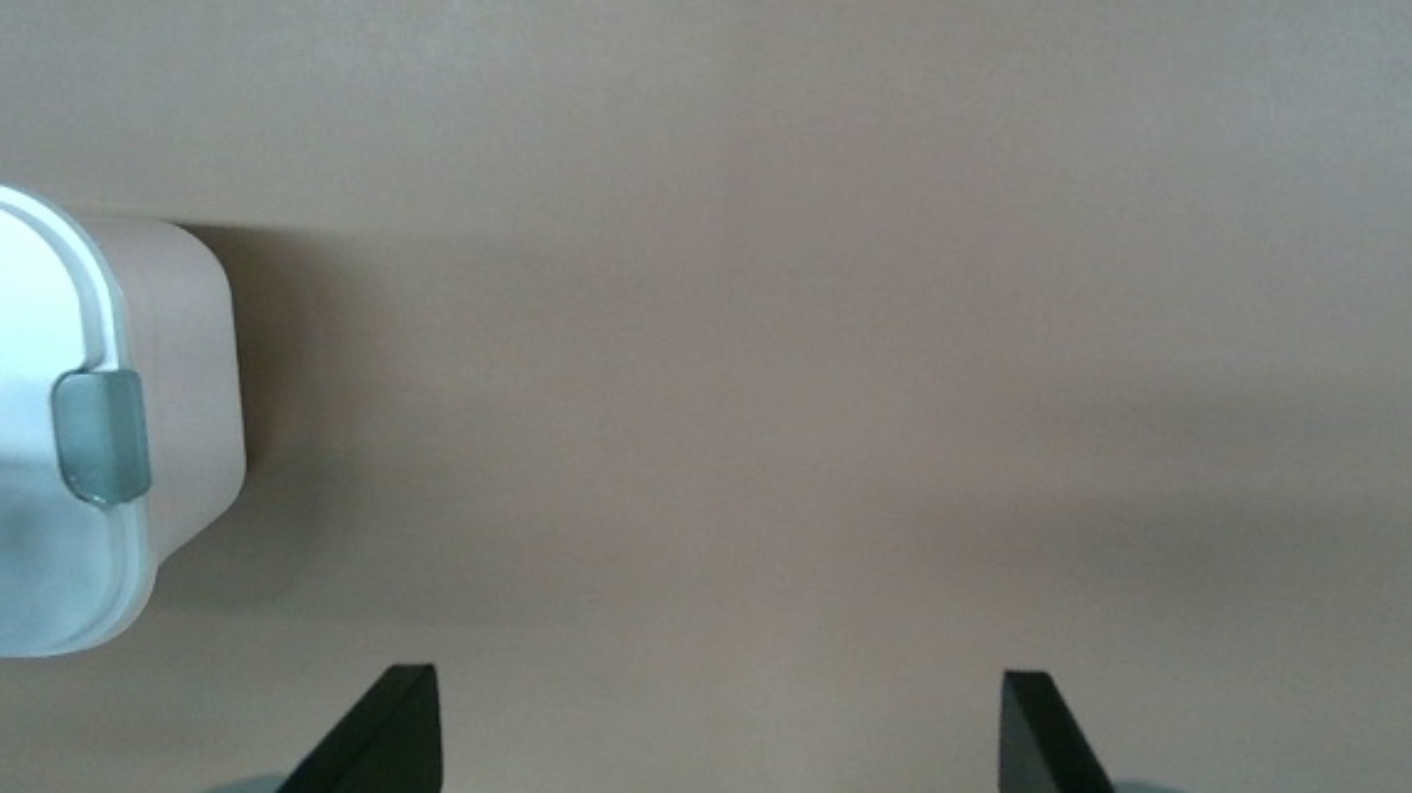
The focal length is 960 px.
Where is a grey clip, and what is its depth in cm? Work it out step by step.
Position in the image: (107, 437)
Edge pixels: (93, 370), (109, 507)
Size in pixels = sqrt((109 - 93)^2 + (507 - 370)^2) = 138 px
Physical size ≈ 6.6 cm
Distance from the camera = focal length * physical size / size in pixels = 960 * 6.6 / 138 = 45.9 cm
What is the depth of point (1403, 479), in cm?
60.6
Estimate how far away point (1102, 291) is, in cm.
58.6
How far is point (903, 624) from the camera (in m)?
0.633
